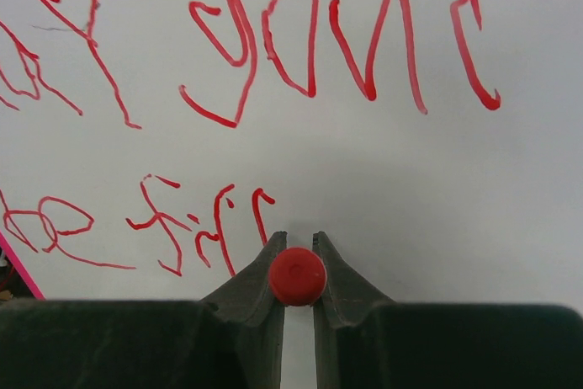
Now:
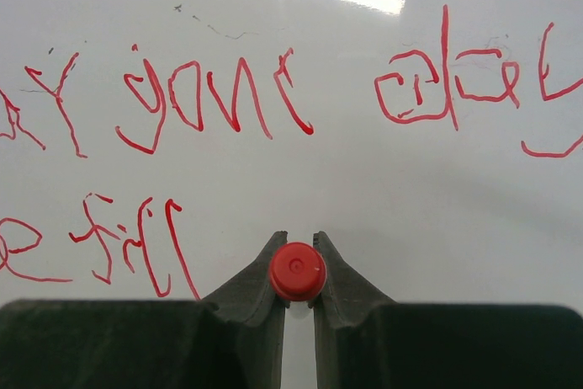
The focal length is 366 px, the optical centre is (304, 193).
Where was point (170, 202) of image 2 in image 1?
[259, 192]
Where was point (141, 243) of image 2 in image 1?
[219, 237]
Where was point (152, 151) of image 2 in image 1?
[235, 123]
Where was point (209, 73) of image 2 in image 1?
[335, 2]
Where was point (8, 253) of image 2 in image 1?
[58, 235]
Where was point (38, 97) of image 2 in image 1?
[61, 38]
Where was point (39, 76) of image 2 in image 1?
[57, 4]
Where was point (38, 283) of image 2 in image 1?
[96, 267]
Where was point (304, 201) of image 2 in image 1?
[460, 204]
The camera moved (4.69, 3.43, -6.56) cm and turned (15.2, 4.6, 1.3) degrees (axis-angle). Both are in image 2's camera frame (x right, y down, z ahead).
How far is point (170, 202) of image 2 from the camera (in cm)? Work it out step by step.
Match in image 1: (259, 192)
Lens distortion: small
With the camera's turn undone = (259, 192) rotated by (-15.2, -4.6, -1.3) degrees = (228, 294)
Shift in y = 294 − 202 = 92 px
Pixels from centre = 294 − 193 = 101 px
Depth = (focal length × move down − pixels from centre × move ahead) ÷ shift = (366 × 3.43 − 101 × (-6.56)) ÷ 92 = (1255.38 − (-662.56)) ÷ 92 = 1917.94 ÷ 92 = 20.8 cm
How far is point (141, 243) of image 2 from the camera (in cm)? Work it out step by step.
Match in image 1: (219, 237)
Lens distortion: small
With the camera's turn undone = (219, 237) rotated by (-15.2, -4.6, -1.3) degrees = (182, 346)
Shift in y = 346 − 243 = 103 px
Pixels from centre = 346 − 193 = 153 px
Depth = (focal length × move down − pixels from centre × move ahead) ÷ shift = (366 × 3.43 − 153 × (-6.56)) ÷ 103 = (1255.38 − (-1003.68)) ÷ 103 = 2259.06 ÷ 103 = 21.9 cm
